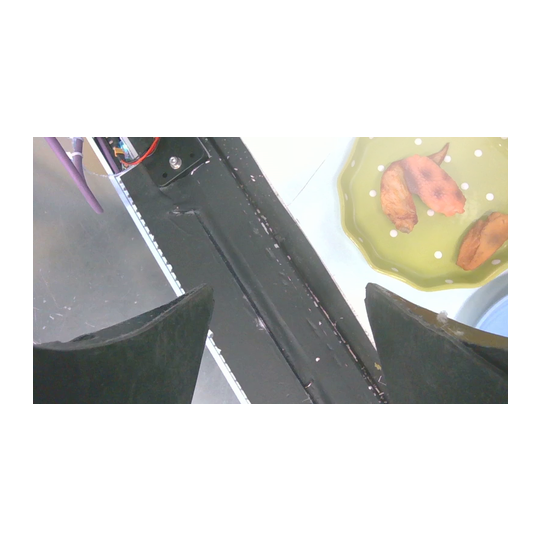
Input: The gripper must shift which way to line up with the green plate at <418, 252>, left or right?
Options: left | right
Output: right
